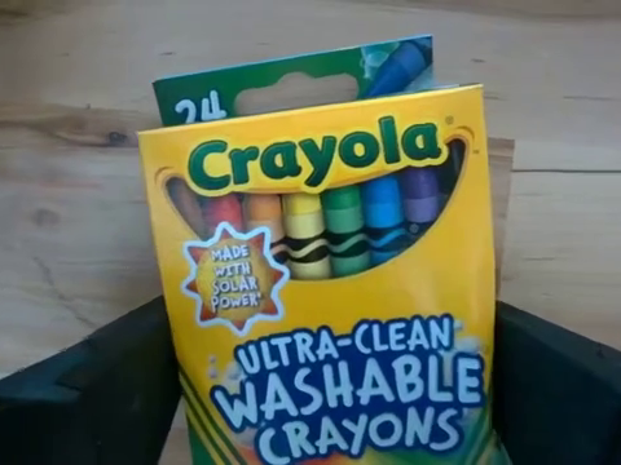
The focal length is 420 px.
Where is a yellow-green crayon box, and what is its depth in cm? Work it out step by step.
Position in the image: (325, 297)
Edge pixels: (160, 275), (493, 248)
Span in pixels = sqrt((493 - 160)^2 + (275 - 248)^2) = 334 px
Actual span ≈ 6.5 cm
Distance = focal length * actual span / span in pixels = 420 * 6.5 / 334 = 8.2 cm
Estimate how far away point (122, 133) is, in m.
0.117
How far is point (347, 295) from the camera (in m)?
0.080
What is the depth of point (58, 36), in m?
0.116
